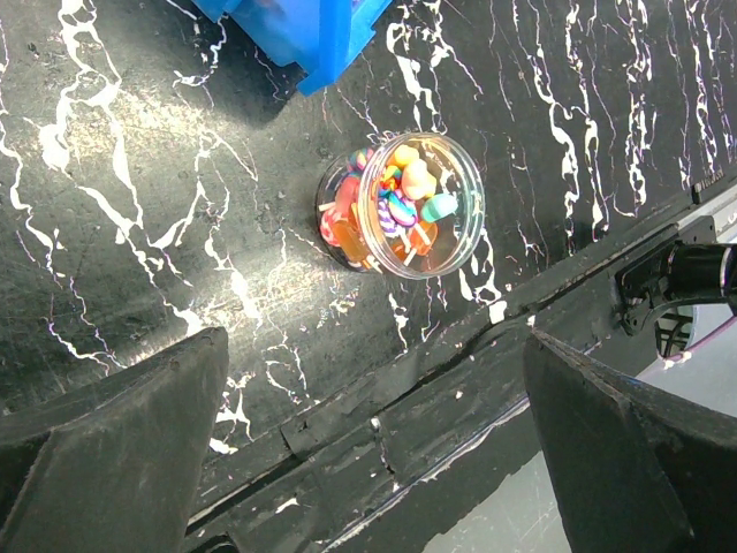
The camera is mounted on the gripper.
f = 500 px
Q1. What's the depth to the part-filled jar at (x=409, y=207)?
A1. Approximately 0.300 m.

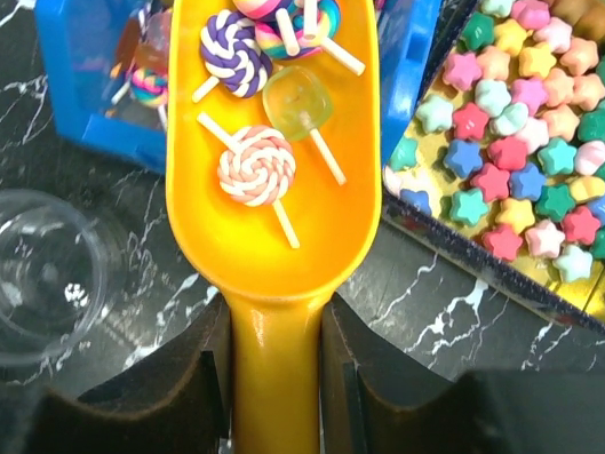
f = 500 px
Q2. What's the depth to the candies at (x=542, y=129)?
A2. Approximately 0.314 m.

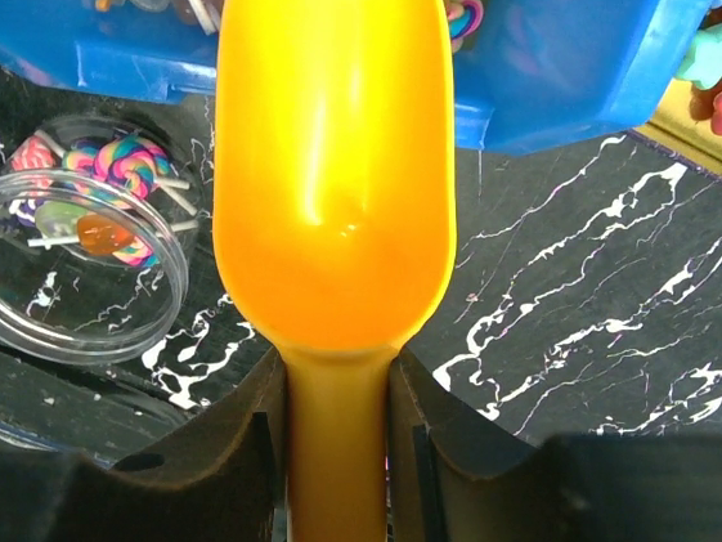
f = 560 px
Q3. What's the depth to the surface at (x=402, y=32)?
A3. Approximately 0.148 m.

